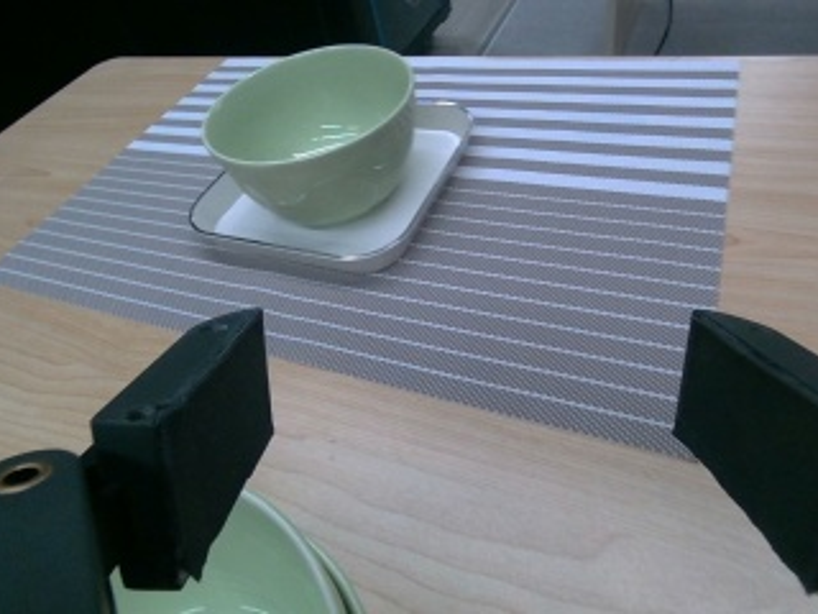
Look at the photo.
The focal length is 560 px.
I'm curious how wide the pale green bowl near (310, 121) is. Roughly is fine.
Approximately 0.12m
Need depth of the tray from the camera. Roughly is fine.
Approximately 0.34m
